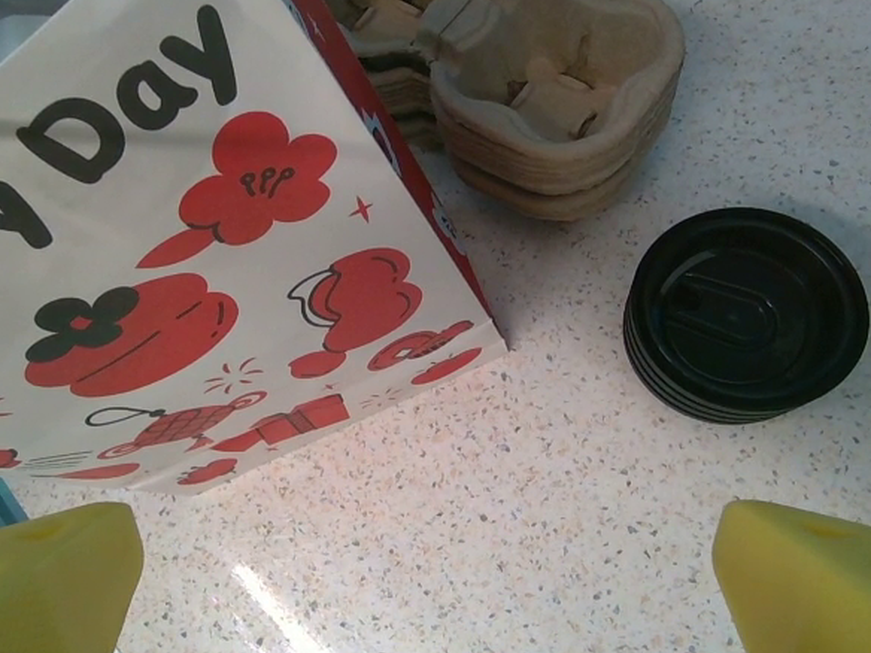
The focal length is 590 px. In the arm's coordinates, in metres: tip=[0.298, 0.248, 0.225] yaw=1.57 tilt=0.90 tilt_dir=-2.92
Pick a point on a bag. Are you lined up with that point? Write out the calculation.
Bag: at (203, 264)
Spot straight below the gripper: (549, 556)
Gap right in the picture ≈ -0.067 m
Gap up in the picture ≈ 0.071 m
Picture right, in the arm's axes = (cos(yaw), sin(yaw)) = (cos(1.57), sin(1.57)) = (0.001, 1.000)
Picture up, in the arm's axes = (-sin(yaw), cos(yaw)) = (-1.000, 0.001)
Move = gap right × picture right + gap up × picture up = -0.067 × (0.001, 1.000) + 0.071 × (-1.000, 0.001) = (-0.071, -0.067) m
Target = tip + move = (0.298, 0.248) + (-0.071, -0.067) = (0.227, 0.181) m
Distance to move = √((-0.071)² + (-0.067)²) = 0.098 m
Lined up (within 0.02 m)? 0.098 ≥ 0.02, so no
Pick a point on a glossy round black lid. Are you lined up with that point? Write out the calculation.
Glossy round black lid: at (747, 316)
Spot straight below the gripper: (549, 556)
Gap right in the picture ≈ 0.099 m
Gap up in the picture ≈ 0.094 m
Picture right, in the arm's axes = (cos(yaw), sin(yaw)) = (cos(1.57), sin(1.57)) = (0.001, 1.000)
Picture up, in the arm's axes = (-sin(yaw), cos(yaw)) = (-1.000, 0.001)
Move = gap right × picture right + gap up × picture up = 0.099 × (0.001, 1.000) + 0.094 × (-1.000, 0.001) = (-0.094, 0.099) m
Target = tip + move = (0.298, 0.248) + (-0.094, 0.099) = (0.204, 0.347) m
Distance to move = √((-0.094)² + 0.099²) = 0.137 m
Lined up (within 0.02 m)? 0.137 ≥ 0.02, so no
